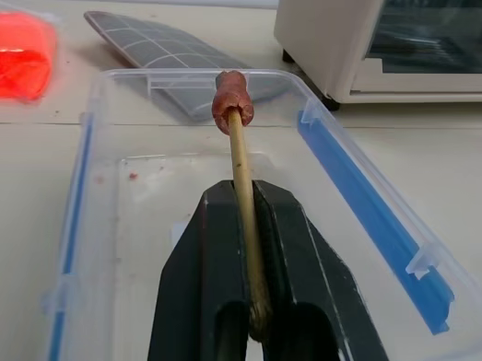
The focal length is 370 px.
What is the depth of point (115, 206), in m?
0.229
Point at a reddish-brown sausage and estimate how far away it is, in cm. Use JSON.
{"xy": [230, 105], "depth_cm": 13.1}
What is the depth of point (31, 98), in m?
0.319
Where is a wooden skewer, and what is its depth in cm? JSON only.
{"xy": [241, 179], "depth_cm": 9.3}
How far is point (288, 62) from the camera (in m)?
0.421
